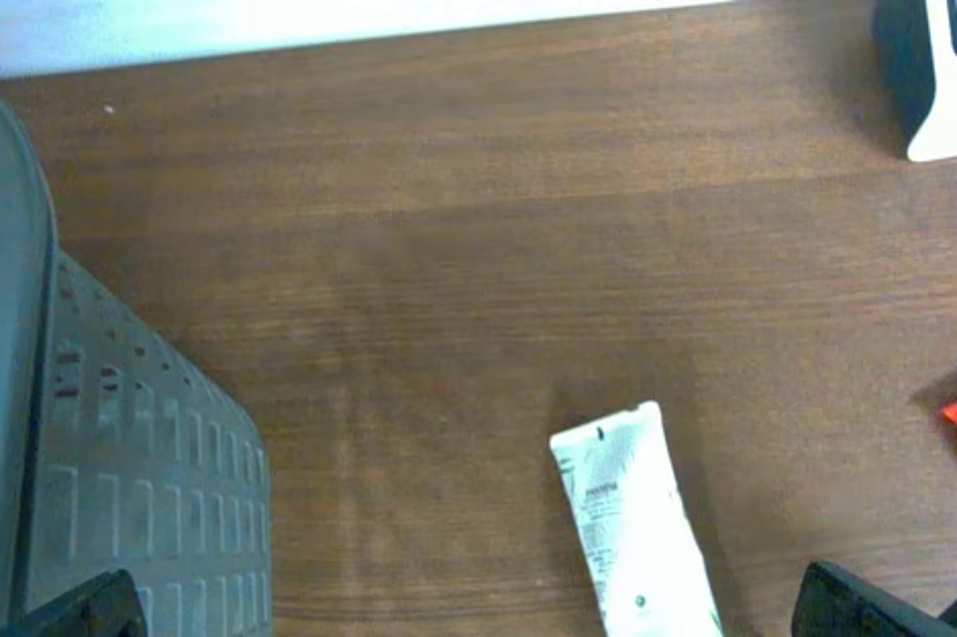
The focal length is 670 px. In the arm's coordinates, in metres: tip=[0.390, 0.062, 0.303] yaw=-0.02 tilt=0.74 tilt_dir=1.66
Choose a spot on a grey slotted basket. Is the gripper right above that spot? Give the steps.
Grey slotted basket: pixel (43, 458)
Going straight down, the gripper lands at: (525, 572)
Offset right in the picture: about -0.102 m
Offset up in the picture: about 0.027 m
Picture right, in the arm's axes = (cos(yaw), sin(yaw)) = (cos(-0.02), sin(-0.02)) = (1.000, -0.020)
Picture up, in the arm's axes = (-sin(yaw), cos(yaw)) = (0.020, 1.000)
Move = offset right * picture right + offset up * picture up = -0.102 * (1.000, -0.020) + 0.027 * (0.020, 1.000) = (-0.101, 0.029) m
Target = tip + move = (0.390, 0.062) + (-0.101, 0.029) = (0.289, 0.091) m
Distance to move = sqrt((-0.101)^2 + 0.029^2) = 0.105 m
Lined up (within 0.02 m)? 0.105 >= 0.02, so no
